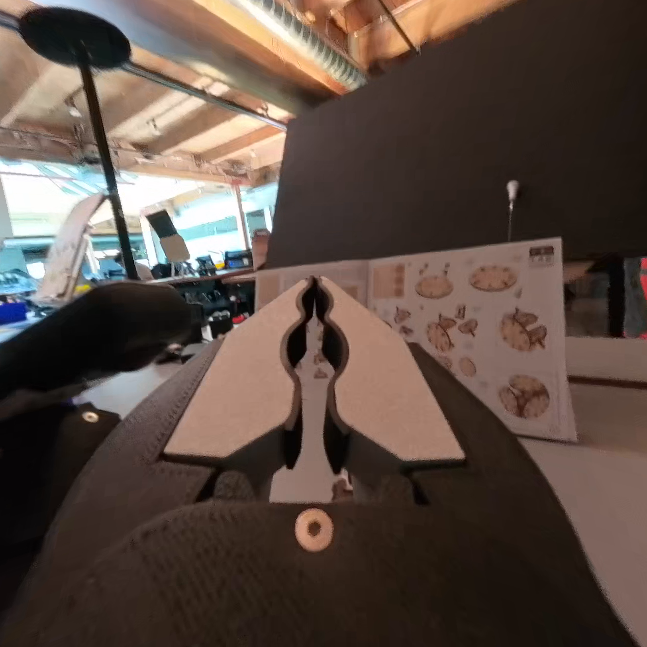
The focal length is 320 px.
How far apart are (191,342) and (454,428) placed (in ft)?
2.392

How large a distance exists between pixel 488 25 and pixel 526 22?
1.59 inches

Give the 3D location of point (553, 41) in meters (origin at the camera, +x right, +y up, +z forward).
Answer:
(0.229, 0.283, 0.313)

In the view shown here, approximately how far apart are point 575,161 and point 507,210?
0.065 meters

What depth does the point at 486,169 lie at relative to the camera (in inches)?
13.17

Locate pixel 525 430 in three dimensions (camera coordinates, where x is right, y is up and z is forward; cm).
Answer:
(17.2, -9.1, 28.5)

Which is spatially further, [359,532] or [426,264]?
[426,264]

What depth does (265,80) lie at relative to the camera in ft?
10.317

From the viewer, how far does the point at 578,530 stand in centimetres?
19.9

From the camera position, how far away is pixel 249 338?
0.312ft

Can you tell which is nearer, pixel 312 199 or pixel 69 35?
pixel 312 199

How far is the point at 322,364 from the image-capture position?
39.4 cm

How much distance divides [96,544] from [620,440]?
0.353 m

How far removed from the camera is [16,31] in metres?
2.617

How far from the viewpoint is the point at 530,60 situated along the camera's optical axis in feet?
1.060

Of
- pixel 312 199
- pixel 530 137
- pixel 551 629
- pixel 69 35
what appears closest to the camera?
pixel 551 629

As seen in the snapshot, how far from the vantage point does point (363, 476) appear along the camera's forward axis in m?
0.076

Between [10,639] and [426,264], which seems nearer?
[10,639]

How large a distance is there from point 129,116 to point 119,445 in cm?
601.7

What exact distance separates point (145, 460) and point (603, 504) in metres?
0.274

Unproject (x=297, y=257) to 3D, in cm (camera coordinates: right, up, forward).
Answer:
(-4.1, 9.8, 46.4)

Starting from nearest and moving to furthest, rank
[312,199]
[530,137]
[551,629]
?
[551,629] < [530,137] < [312,199]

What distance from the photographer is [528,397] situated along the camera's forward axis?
285 mm
